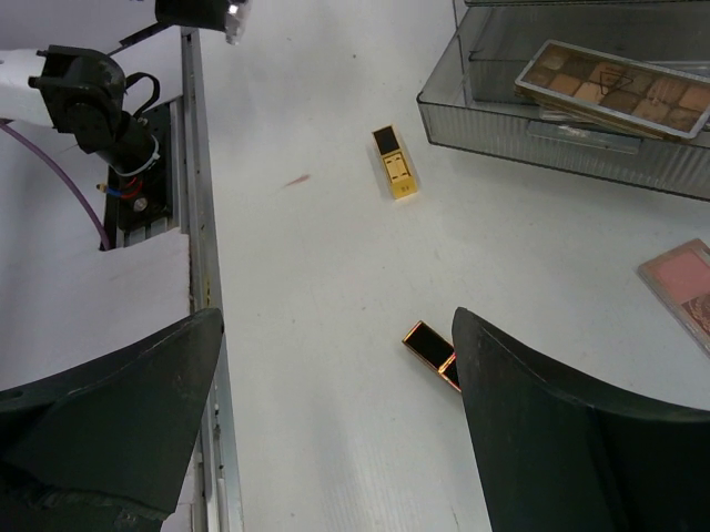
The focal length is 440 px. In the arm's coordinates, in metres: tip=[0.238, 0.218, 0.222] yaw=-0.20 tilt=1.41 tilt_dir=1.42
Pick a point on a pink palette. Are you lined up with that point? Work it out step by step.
Pink palette: at (679, 274)
Going straight down, the gripper lands at: (421, 426)
Error right in the image ~ 0.192 m
Error up in the image ~ 0.093 m
Image right, in the arm's axes = (cos(yaw), sin(yaw)) = (cos(-0.20), sin(-0.20)) = (0.980, -0.199)
Image up, in the arm's axes = (-sin(yaw), cos(yaw)) = (0.199, 0.980)
Move = error right * image right + error up * image up = 0.192 * (0.980, -0.199) + 0.093 * (0.199, 0.980) = (0.207, 0.053) m
Goal = tip + move = (0.238, 0.218) + (0.207, 0.053) = (0.445, 0.271) m
Length of the move = sqrt(0.207**2 + 0.053**2) = 0.214 m
Lined up (within 0.02 m)? 0.214 >= 0.02, so no
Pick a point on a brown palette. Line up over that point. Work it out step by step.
Brown palette: at (632, 96)
Going straight down, the gripper lands at: (421, 426)
Error right in the image ~ 0.174 m
Error up in the image ~ 0.200 m
Image right, in the arm's axes = (cos(yaw), sin(yaw)) = (cos(-0.20), sin(-0.20)) = (0.980, -0.199)
Image up, in the arm's axes = (-sin(yaw), cos(yaw)) = (0.199, 0.980)
Move = error right * image right + error up * image up = 0.174 * (0.980, -0.199) + 0.200 * (0.199, 0.980) = (0.210, 0.161) m
Goal = tip + move = (0.238, 0.218) + (0.210, 0.161) = (0.448, 0.379) m
Length of the move = sqrt(0.210**2 + 0.161**2) = 0.265 m
Lined up already (within 0.02 m)? 0.265 >= 0.02, so no
